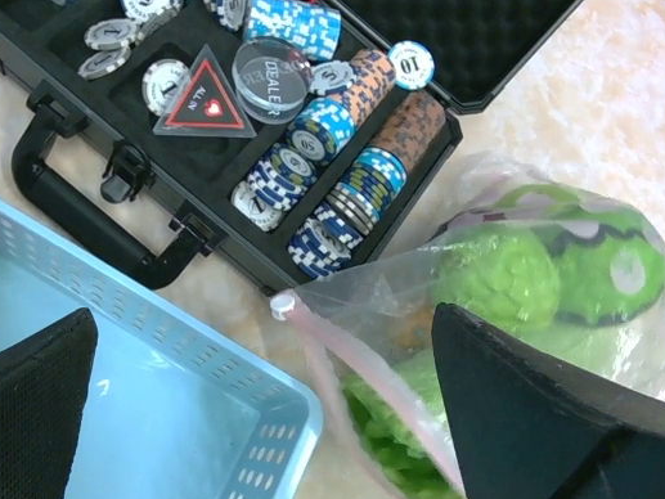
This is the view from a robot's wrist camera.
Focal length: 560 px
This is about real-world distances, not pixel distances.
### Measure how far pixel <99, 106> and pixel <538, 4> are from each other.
351 millimeters

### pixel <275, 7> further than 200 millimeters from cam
Yes

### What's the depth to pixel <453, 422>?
135 millimeters

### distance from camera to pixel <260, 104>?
384 millimeters

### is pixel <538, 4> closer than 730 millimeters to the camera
Yes

